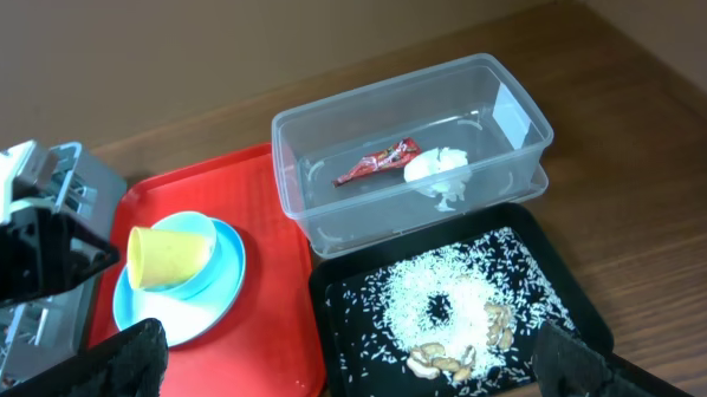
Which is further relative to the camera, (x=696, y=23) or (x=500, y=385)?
(x=696, y=23)

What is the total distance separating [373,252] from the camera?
1.531ft

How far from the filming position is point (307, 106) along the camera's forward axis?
1.722ft

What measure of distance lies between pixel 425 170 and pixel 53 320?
1.604 feet

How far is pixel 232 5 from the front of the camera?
23.72 inches

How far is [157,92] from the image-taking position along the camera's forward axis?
0.687 m

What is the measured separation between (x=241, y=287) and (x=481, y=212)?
1.037ft

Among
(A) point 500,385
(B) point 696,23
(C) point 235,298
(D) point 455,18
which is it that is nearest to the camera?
(A) point 500,385

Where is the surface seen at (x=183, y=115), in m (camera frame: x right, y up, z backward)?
(-0.328, 0.161, -0.735)

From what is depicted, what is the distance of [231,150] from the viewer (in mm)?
658

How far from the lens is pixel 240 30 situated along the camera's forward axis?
0.636 m

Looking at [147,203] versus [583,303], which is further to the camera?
[147,203]

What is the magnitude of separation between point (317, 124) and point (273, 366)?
32.0cm

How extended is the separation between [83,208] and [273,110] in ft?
1.107

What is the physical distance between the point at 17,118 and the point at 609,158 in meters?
0.950

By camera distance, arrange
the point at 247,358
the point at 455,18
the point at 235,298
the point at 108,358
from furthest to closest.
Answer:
the point at 455,18, the point at 235,298, the point at 247,358, the point at 108,358

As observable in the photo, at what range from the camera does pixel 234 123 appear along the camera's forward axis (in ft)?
2.297

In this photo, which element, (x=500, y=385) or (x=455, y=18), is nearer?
(x=500, y=385)

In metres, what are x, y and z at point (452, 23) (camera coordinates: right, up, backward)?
(0.184, 0.328, -0.713)

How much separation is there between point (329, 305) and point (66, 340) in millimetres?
322

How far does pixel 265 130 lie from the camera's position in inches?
26.37

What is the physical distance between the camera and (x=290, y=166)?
20.17 inches

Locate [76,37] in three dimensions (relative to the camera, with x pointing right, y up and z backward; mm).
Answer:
(-431, 251, -587)
